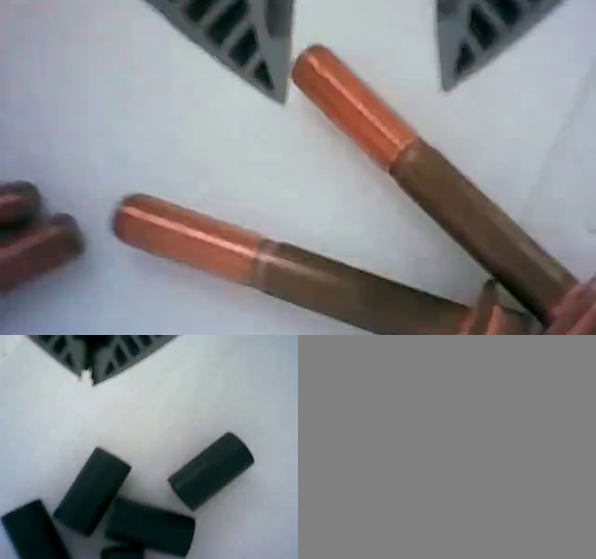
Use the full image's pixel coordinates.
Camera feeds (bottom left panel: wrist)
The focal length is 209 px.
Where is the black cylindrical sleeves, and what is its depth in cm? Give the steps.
Location: (93, 491)
Edge pixels: (74, 480), (110, 503)
Apparent size = √((110 - 74)² + (503 - 480)²) = 43 px
Real size ≈ 3.8 cm
Depth = focal length × real size / apparent size = 209 × 3.8 / 43 = 18.5 cm
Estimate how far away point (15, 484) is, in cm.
21.3
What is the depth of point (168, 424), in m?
0.223
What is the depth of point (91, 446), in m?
0.217
